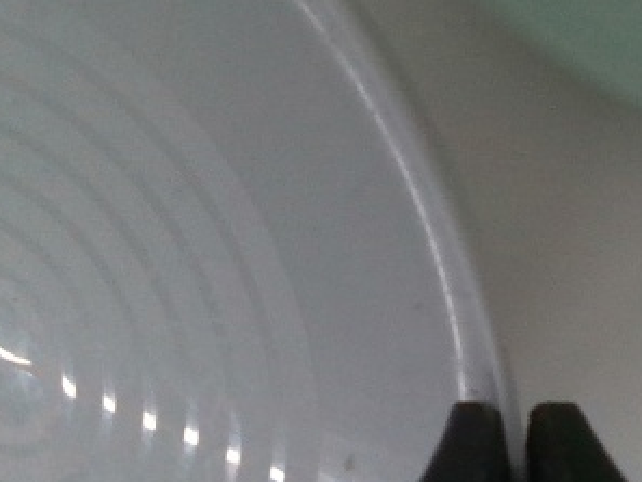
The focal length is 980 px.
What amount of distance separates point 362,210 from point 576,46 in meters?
0.05

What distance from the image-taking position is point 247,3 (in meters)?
0.12

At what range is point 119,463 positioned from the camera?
15.5 centimetres

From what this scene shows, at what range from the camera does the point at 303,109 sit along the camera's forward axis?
124 mm

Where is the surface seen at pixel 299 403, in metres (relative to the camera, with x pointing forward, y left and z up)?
(0.140, 0.003, -0.023)

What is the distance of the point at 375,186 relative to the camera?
0.12 meters

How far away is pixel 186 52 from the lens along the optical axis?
0.13 m

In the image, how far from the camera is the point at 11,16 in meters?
0.13

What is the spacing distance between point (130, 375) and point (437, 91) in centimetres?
6.7

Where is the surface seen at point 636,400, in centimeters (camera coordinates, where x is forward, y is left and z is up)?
(17.0, -5.6, -2.9)

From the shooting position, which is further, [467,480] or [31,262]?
[31,262]

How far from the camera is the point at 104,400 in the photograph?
0.15 m

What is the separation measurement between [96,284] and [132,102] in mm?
28

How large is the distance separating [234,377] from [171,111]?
39mm

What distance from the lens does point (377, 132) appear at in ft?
0.40

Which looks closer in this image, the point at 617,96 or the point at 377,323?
the point at 377,323

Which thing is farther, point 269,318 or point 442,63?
point 442,63
